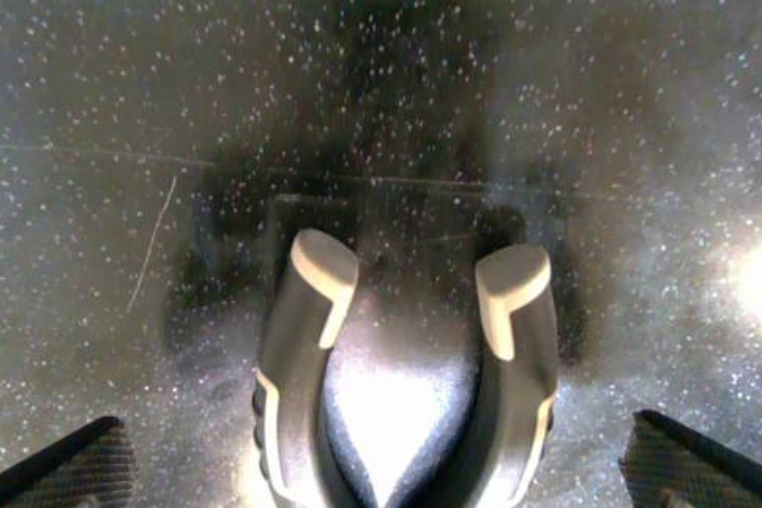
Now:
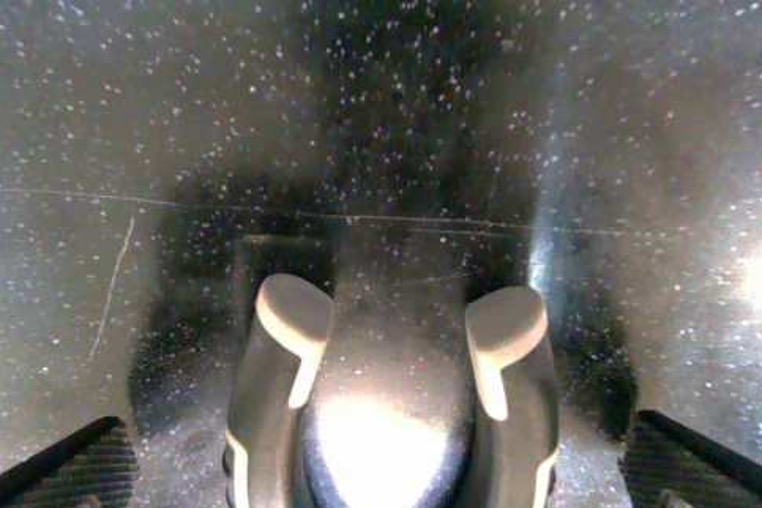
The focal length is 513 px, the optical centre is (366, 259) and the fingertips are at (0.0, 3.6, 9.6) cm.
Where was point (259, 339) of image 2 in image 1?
[294, 285]
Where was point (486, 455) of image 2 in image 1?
[492, 397]
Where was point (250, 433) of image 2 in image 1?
[280, 374]
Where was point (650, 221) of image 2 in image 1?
[641, 187]
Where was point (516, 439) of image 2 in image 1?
[521, 378]
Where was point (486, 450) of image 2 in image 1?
[492, 393]
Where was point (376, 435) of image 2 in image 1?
[390, 384]
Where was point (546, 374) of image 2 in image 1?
[548, 321]
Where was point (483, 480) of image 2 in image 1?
[489, 420]
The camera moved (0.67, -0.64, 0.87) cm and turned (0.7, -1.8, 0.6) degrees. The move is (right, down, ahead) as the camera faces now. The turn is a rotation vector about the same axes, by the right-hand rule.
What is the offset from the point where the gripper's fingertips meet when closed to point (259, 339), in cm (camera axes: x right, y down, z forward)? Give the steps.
Same point in image 1: (294, 285)
Lens distortion: small
Corrected for the turn = (294, 285) rotated by (-0.7, 1.8, -0.6) degrees = (311, 292)
Disparity in x = 311 − 259 = 52 px
Pixels from centre = 311 − 366 = -55 px
Depth = (focal length × move right − pixels from centre × move ahead) ÷ disparity = (513 × 0.67 − (-55) × 0.87) ÷ 52 = (343.71 − (-47.85)) ÷ 52 = 391.56 ÷ 52 = 7.5 cm
Right of the camera = (x − centre x) × depth ÷ focal length = (259 − 366) × 7.5 ÷ 513 = -1.6 cm
Down from the camera = (y − centre y) × depth ÷ focal length = (339 − 259) × 7.5 ÷ 513 = 1.2 cm
From the fingertips = (right, down, depth) − fingertips = (-1.6, 1.2, 7.5) − (0.0, 3.6, 9.6) = (-1.6, -2.4, -2.1) cm
Is that point where the fingertips would close? no
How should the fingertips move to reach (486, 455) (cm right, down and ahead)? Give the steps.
Same point in image 1: (492, 397)
Lens distortion: small
Corrected for the turn = (492, 397) rotated by (-0.7, 1.8, -0.6) degrees = (511, 403)
Disparity in y = 403 − 455 = -52 px
Pixels from centre = 403 − 259 = 144 px
Depth = (focal length × move down − pixels from centre × move ahead) ÷ disparity = (513 × (-0.64) − 144 × 0.87) ÷ (-52) = (-328.32 − 125.28) ÷ (-52) = -453.6 ÷ (-52) = 8.7 cm
Right of the camera = (x − centre x) × depth ÷ focal length = (486 − 366) × 8.7 ÷ 513 = 2.0 cm
Down from the camera = (y − centre y) × depth ÷ focal length = (455 − 259) × 8.7 ÷ 513 = 3.3 cm
From the fingertips = (right, down, depth) − fingertips = (2.0, 3.3, 8.7) − (0.0, 3.6, 9.6) = (2.0, -0.3, -0.9) cm
Is that point where the fingertips would close? maybe
